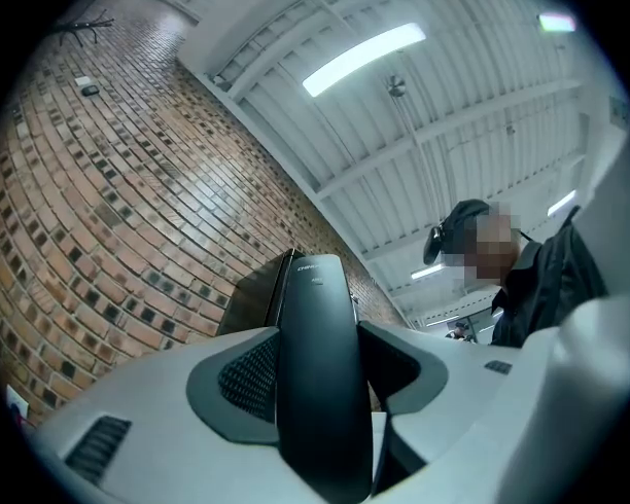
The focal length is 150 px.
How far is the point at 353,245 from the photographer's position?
2366 millimetres

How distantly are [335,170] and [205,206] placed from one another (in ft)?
5.370

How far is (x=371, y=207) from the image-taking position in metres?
2.152

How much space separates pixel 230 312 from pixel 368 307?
1.802 metres

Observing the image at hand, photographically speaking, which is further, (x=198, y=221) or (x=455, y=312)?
(x=455, y=312)

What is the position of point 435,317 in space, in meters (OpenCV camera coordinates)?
(4.214, 2.298, 4.368)

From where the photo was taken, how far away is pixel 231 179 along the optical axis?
0.824m

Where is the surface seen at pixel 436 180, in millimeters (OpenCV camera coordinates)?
(1724, -1015, 1741)

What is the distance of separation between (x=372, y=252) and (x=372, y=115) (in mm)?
2113

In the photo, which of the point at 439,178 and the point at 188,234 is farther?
the point at 439,178

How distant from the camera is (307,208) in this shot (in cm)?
151.9

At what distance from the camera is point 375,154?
5.084ft

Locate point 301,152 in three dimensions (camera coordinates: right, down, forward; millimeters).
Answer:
(-171, -1205, 1687)

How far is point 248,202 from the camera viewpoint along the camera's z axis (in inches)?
35.07

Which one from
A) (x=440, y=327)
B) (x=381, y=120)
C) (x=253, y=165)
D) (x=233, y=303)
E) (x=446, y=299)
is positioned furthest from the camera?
(x=440, y=327)

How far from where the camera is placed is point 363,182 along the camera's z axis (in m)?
1.899

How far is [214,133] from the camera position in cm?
79.6

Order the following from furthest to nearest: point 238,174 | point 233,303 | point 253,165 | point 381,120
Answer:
point 381,120, point 253,165, point 238,174, point 233,303

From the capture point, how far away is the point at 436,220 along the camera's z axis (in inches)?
83.30

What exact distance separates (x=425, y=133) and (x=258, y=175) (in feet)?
5.795

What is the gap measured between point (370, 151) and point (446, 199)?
1455 mm

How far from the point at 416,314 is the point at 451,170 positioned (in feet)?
14.405

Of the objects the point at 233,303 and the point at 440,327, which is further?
the point at 440,327
